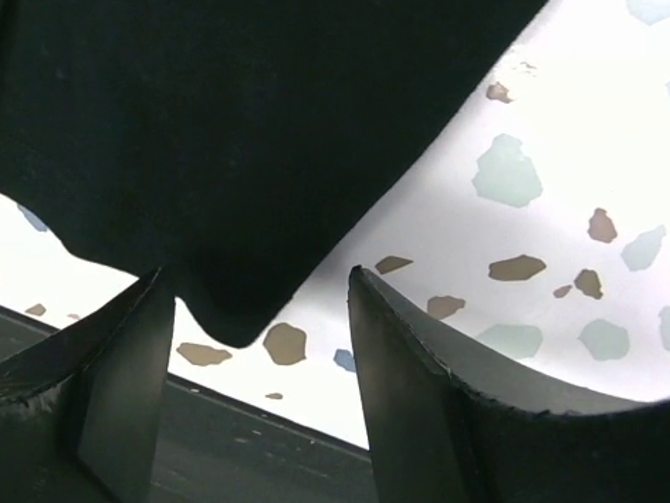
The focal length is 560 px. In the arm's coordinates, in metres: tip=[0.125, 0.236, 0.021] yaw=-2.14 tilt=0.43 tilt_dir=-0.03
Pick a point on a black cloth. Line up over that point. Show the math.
Black cloth: pixel (192, 60)
Where the gripper would land: (270, 257)
Offset right in the image ~ -0.019 m
Offset up in the image ~ 0.056 m
Image right, in the arm's axes = (cos(yaw), sin(yaw)) = (cos(-2.14), sin(-2.14)) = (-0.539, -0.842)
Image up, in the arm's axes = (-sin(yaw), cos(yaw)) = (0.842, -0.539)
Move = offset right * image right + offset up * image up = -0.019 * (-0.539, -0.842) + 0.056 * (0.842, -0.539) = (0.057, -0.014) m
New position = tip + move = (0.125, 0.236) + (0.057, -0.014) = (0.182, 0.222) m
Length of the move = sqrt(0.057**2 + (-0.014)**2) = 0.059 m
Lined up already (within 0.02 m)? 0.059 >= 0.02, so no
